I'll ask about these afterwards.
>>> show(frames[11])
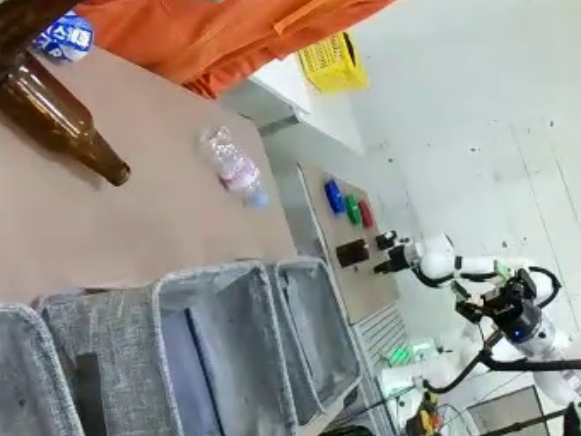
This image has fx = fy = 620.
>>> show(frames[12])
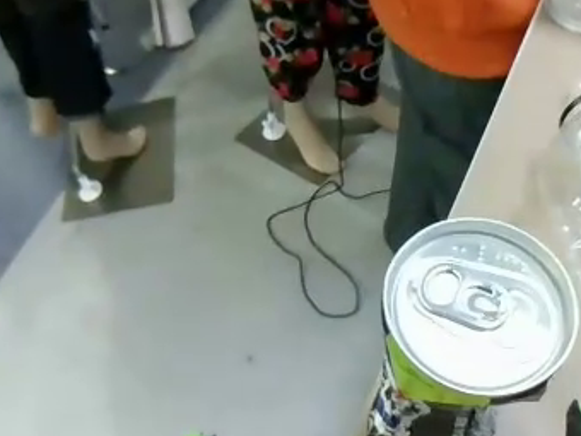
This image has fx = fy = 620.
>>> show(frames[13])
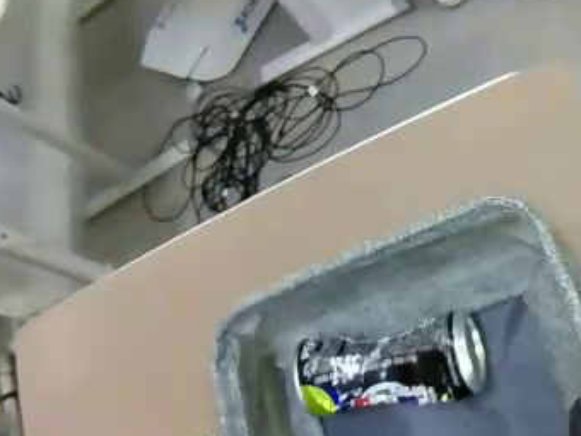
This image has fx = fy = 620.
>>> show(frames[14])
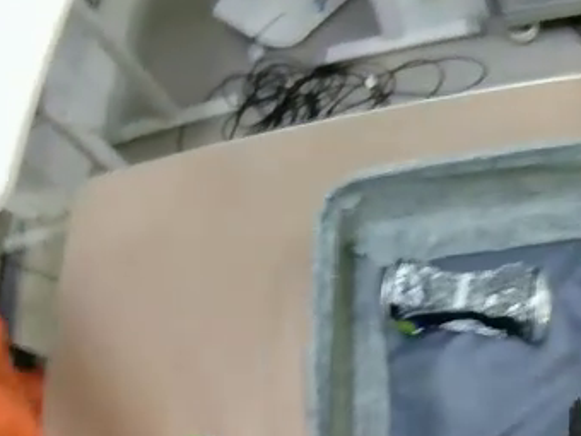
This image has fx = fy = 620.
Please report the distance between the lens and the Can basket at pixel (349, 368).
~0.436 m
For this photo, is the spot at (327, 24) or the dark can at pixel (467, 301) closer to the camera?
the dark can at pixel (467, 301)
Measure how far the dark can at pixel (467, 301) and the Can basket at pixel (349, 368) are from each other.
~0.098 m
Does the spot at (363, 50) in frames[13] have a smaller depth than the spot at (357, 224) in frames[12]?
no
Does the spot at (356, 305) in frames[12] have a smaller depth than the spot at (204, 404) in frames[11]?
no
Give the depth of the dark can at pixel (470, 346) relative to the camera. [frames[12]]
~0.144 m
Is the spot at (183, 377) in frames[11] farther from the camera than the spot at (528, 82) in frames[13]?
yes
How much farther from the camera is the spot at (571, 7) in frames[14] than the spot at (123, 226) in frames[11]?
0.793 m
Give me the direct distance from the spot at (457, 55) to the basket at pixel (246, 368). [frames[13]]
~1.261 m
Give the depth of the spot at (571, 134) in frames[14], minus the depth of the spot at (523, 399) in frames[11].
-2.350 m
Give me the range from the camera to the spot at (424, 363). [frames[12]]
~0.142 m
